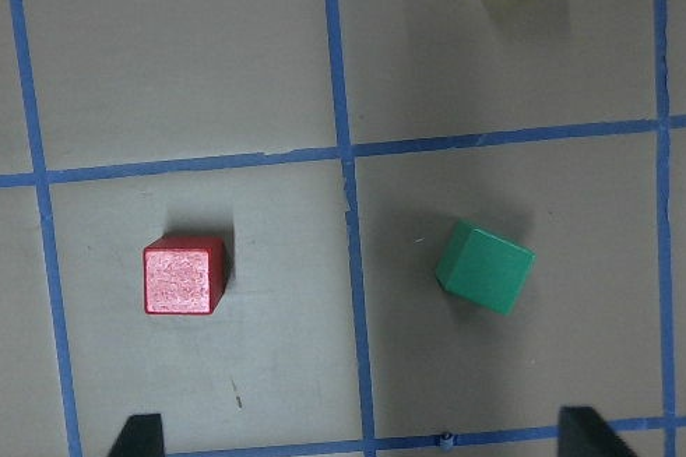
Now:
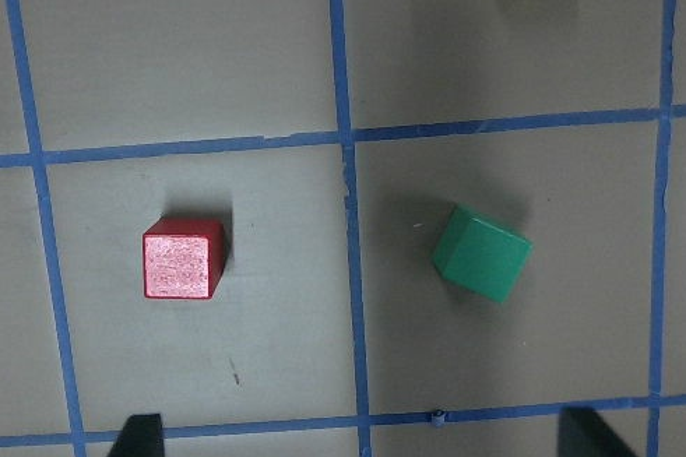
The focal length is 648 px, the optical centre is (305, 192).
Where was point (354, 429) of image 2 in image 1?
[360, 454]
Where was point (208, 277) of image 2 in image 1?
[209, 292]
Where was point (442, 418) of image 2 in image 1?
[450, 442]
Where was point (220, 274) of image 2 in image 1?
[221, 292]
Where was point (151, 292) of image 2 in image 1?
[152, 308]
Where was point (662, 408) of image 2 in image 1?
[678, 429]
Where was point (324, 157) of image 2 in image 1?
[325, 172]
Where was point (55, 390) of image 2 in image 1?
[54, 415]
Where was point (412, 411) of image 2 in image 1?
[419, 434]
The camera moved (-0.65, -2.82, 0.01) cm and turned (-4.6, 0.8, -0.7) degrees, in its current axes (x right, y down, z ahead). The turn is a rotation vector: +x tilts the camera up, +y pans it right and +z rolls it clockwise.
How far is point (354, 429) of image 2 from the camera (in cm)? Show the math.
Match in image 1: (360, 454)
Lens distortion: small
Without the rotation = (360, 454) rotated by (4.6, -0.8, 0.7) degrees = (347, 396)
Disparity in y = 396 − 429 = -33 px
Pixels from centre = 396 − 192 = 204 px
Depth = (focal length × move down − pixels from centre × move ahead) ÷ disparity = (648 × (-2.82) − 204 × 0.01) ÷ (-33) = (-1827.36 − 2.04) ÷ (-33) = -1829.4 ÷ (-33) = 55.4 cm
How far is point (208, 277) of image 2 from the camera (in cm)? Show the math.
Match in image 1: (209, 292)
Lens distortion: small
Without the rotation = (209, 292) rotated by (4.6, -0.8, 0.7) degrees = (200, 238)
Disparity in y = 238 − 277 = -39 px
Pixels from centre = 238 − 192 = 46 px
Depth = (focal length × move down − pixels from centre × move ahead) ÷ disparity = (648 × (-2.82) − 46 × 0.01) ÷ (-39) = (-1827.36 − 0.46) ÷ (-39) = -1827.82 ÷ (-39) = 46.9 cm
